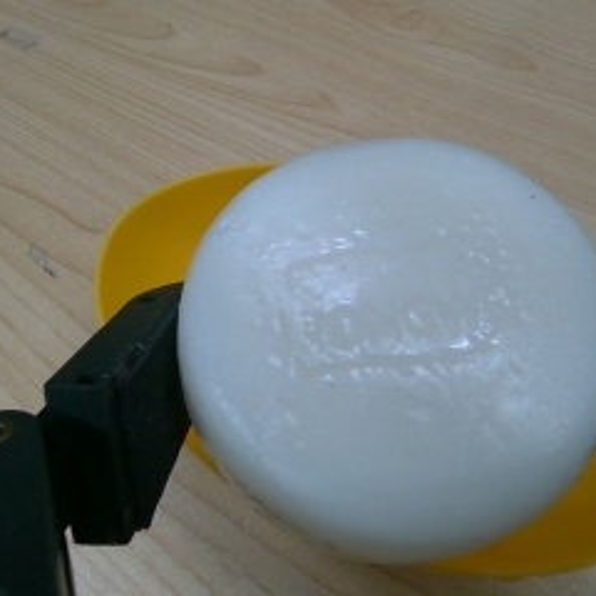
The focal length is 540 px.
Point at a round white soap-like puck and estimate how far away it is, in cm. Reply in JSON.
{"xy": [401, 326], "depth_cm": 7.1}
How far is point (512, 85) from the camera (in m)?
0.214
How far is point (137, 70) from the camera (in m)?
0.230
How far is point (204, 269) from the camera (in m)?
0.078
